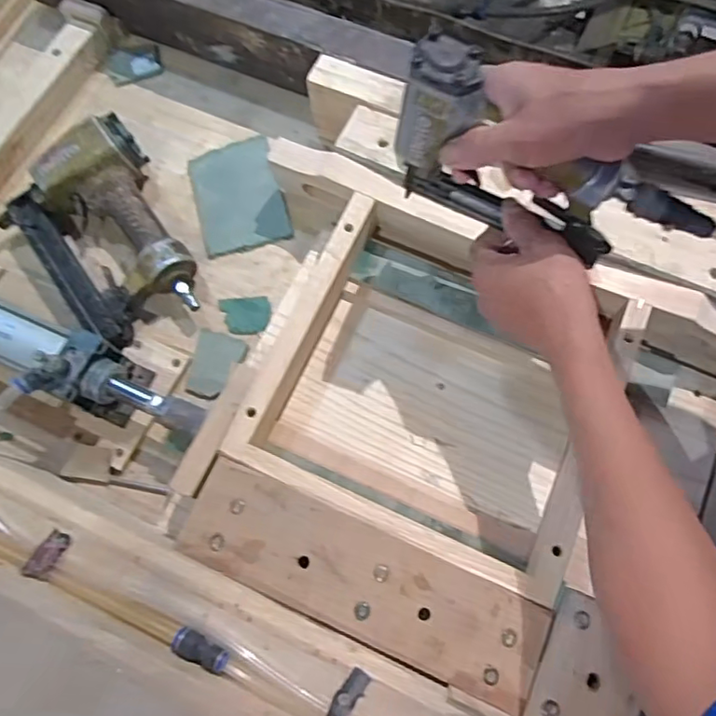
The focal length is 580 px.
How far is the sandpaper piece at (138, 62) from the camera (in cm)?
68.9
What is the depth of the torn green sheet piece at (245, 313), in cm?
58.7
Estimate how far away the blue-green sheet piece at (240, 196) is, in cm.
62.9
